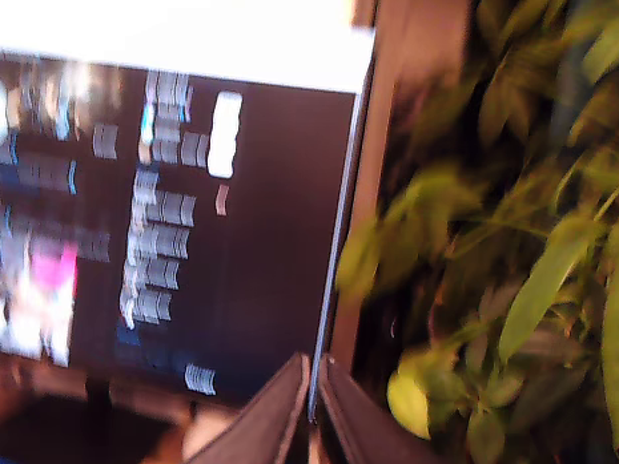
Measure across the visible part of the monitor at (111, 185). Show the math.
True span ≈ 32.8 cm
Endpoints: (101, 377), (121, 18)
Span in pixels = √((121 - 101)² + (377 - 18)²) = 360 px
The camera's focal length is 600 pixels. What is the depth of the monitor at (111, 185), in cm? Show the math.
Depth = focal length × true span / span in pixels = 600 × 32.8 / 360 = 54.7 cm
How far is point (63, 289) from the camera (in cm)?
57.2
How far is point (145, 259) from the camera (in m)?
0.55
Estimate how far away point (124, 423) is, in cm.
70.3
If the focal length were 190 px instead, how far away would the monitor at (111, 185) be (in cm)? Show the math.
Depth = focal length × true span / span in pixels = 190 × 32.8 / 360 = 17.3 cm
